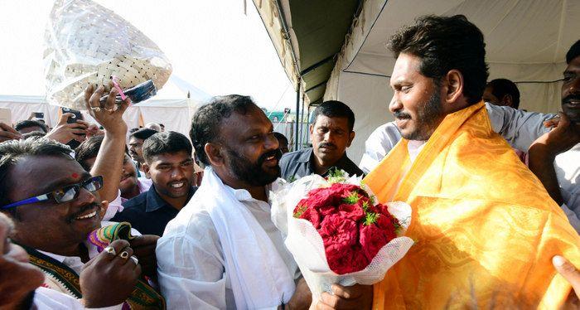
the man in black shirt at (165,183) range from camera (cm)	179.3
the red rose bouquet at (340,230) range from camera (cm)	81.9
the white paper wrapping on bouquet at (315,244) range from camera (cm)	82.7
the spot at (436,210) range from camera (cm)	93.1
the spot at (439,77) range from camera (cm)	105.2
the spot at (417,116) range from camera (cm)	106.8
